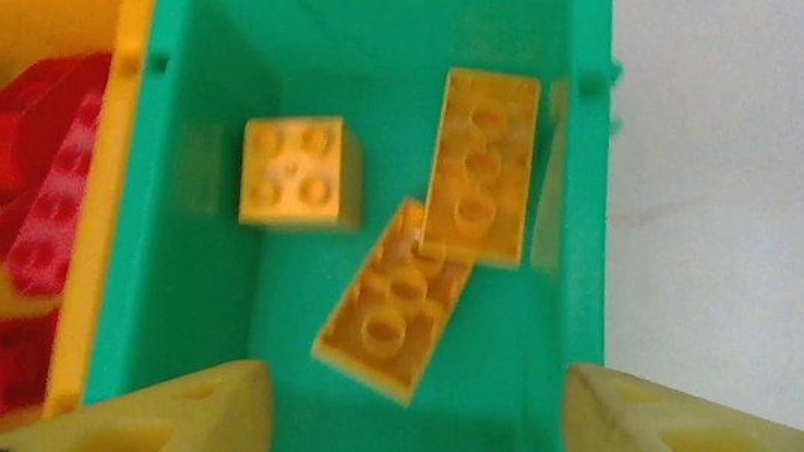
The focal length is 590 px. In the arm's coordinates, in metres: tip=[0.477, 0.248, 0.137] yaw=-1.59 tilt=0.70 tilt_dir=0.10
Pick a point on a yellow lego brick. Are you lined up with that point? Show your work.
Yellow lego brick: pixel (380, 337)
Where the gripper would land, going straight down: (449, 349)
Gap right in the image ~ -0.019 m
Gap up in the image ~ 0.006 m
Image right, in the arm's axes = (cos(yaw), sin(yaw)) = (cos(-1.59), sin(-1.59)) = (-0.019, -1.000)
Image up, in the arm's axes = (-sin(yaw), cos(yaw)) = (1.000, -0.019)
Move = gap right * image right + gap up * image up = -0.019 * (-0.019, -1.000) + 0.006 * (1.000, -0.019) = (0.006, 0.019) m
Goal = tip + move = (0.477, 0.248) + (0.006, 0.019) = (0.483, 0.267) m
Distance to move = sqrt(0.006**2 + 0.019**2) = 0.01992 m
Lined up (within 0.02 m)? 0.01992 < 0.02, so yes
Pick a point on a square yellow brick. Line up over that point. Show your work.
Square yellow brick: pixel (300, 161)
Where the gripper would land, going straight down: (449, 349)
Gap right in the image ~ -0.044 m
Gap up in the image ~ 0.058 m
Image right, in the arm's axes = (cos(yaw), sin(yaw)) = (cos(-1.59), sin(-1.59)) = (-0.019, -1.000)
Image up, in the arm's axes = (-sin(yaw), cos(yaw)) = (1.000, -0.019)
Move = gap right * image right + gap up * image up = -0.044 * (-0.019, -1.000) + 0.058 * (1.000, -0.019) = (0.059, 0.043) m
Goal = tip + move = (0.477, 0.248) + (0.059, 0.043) = (0.536, 0.291) m
Distance to move = sqrt(0.059**2 + 0.043**2) = 0.073 m
Lined up already (within 0.02 m)? 0.073 >= 0.02, so no
